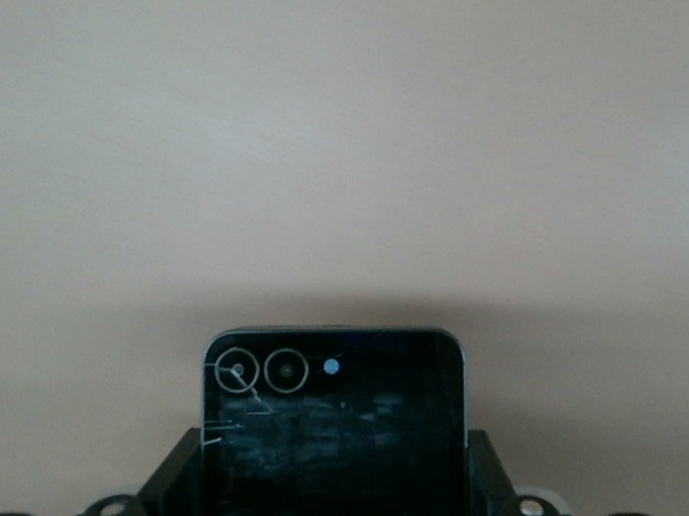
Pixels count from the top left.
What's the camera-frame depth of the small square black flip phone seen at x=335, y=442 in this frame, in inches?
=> 5.4 in
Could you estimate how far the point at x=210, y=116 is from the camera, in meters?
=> 0.224 m
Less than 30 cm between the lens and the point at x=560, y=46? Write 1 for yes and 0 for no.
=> 1
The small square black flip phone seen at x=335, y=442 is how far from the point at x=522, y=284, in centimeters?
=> 13.2 cm
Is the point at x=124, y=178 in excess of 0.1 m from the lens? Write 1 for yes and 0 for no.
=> 1
